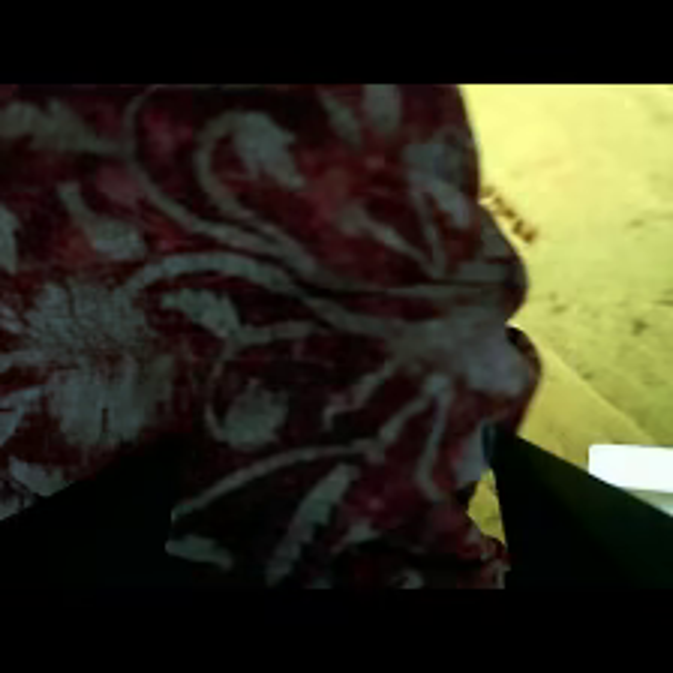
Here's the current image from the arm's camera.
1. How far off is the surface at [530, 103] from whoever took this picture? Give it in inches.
about 9.0 in
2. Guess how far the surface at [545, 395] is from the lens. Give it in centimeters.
about 25.9 cm
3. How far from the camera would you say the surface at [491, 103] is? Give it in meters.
about 0.231 m
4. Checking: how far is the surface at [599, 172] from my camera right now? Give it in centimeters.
about 23.0 cm
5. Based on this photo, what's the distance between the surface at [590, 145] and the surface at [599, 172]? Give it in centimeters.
about 0.9 cm
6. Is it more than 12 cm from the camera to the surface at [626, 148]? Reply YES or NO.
YES
